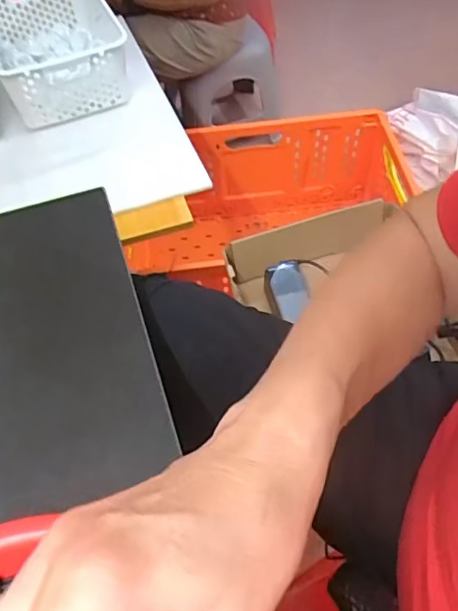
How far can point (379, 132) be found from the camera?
1239 mm

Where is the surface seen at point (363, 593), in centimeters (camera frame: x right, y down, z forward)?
(12.4, 26.4, 48.9)

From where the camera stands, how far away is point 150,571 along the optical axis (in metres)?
0.152

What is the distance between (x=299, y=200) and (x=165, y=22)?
55.2cm

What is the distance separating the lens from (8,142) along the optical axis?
83.5cm

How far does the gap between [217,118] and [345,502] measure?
149.4cm

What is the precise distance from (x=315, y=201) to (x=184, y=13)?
0.569 meters

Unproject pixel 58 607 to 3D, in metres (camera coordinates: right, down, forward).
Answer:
(-0.046, 0.082, 0.146)

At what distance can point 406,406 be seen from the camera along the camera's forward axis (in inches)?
18.45

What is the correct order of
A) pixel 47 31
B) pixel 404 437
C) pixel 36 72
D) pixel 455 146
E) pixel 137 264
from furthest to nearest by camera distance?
pixel 137 264 → pixel 455 146 → pixel 47 31 → pixel 36 72 → pixel 404 437

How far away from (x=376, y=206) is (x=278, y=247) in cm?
16.5

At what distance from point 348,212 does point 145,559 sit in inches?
28.73

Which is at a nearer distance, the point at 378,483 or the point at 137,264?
the point at 378,483

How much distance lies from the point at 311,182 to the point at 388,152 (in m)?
0.241

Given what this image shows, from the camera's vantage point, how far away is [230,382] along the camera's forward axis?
0.379 meters

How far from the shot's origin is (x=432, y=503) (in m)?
0.351

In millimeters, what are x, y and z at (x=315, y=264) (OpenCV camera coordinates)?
(140, -66, 844)

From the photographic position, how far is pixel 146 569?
6.00 inches

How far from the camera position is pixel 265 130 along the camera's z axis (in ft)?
4.031

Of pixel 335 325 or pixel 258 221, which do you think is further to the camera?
pixel 258 221

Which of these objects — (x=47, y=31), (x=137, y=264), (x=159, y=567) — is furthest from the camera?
(x=137, y=264)

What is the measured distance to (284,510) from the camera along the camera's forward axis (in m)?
0.179

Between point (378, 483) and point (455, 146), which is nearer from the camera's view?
point (378, 483)
